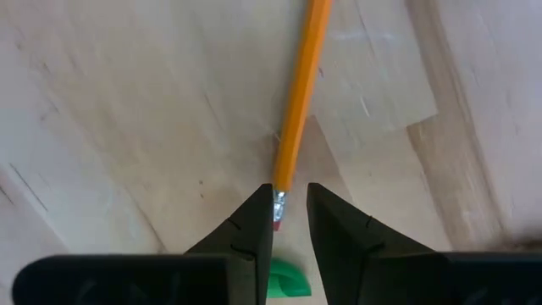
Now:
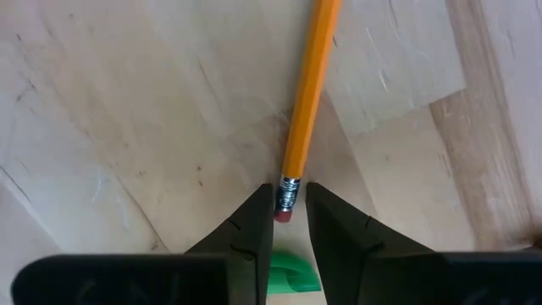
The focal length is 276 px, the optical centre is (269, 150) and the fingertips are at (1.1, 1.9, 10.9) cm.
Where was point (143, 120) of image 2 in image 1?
[152, 139]
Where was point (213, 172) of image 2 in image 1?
[214, 186]
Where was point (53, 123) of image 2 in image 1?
[71, 140]
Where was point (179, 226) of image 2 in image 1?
[182, 234]
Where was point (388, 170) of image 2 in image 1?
[372, 185]
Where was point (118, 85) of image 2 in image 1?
[130, 108]
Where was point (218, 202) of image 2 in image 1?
[218, 212]
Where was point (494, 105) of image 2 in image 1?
[463, 128]
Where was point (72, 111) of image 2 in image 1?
[87, 131]
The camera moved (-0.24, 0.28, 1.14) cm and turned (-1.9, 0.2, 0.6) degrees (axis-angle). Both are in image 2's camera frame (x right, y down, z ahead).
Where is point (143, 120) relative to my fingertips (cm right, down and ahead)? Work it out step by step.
In image 1: (152, 139)
Lens distortion: small
Corrected for the turn = (152, 139) rotated by (1.9, -0.2, -0.6) degrees = (150, 131)
Shift in y = 131 - 120 = 11 px
Pixels from centre = 131 - 150 = -19 px
Depth = (focal length * move down - pixels from centre * move ahead) / shift = (276 * 0.28 - (-19) * 1.14) / 11 = (77.28 - (-21.66)) / 11 = 98.94 / 11 = 9.0 cm
Right of the camera = (x - centre x) * depth / focal length = (143 - 269) * 9.0 / 276 = -4.1 cm
Down from the camera = (y - centre y) * depth / focal length = (120 - 150) * 9.0 / 276 = -1.0 cm
From the fingertips = (right, down, depth) - fingertips = (-4.1, -1.0, 9.0) - (1.1, 1.9, 10.9) = (-5.2, -2.9, -1.9) cm
Would closing now pinch that exact spot? no
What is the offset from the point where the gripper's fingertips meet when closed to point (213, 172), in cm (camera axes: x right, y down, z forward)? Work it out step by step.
In image 1: (214, 186)
Lens distortion: small
Corrected for the turn = (214, 186) rotated by (1.9, -0.2, -0.6) degrees = (214, 177)
Shift in y = 177 - 172 = 5 px, too small to triangulate
Depth ≈ 10.4 cm
Right of the camera = (x - centre x) * depth / focal length = (213 - 269) * 10.4 / 276 = -2.1 cm
Down from the camera = (y - centre y) * depth / focal length = (172 - 150) * 10.4 / 276 = 0.8 cm
From the fingertips = (right, down, depth) - fingertips = (-2.1, 0.8, 10.4) - (1.1, 1.9, 10.9) = (-3.2, -1.1, -0.5) cm
Would closing now pinch that exact spot? maybe
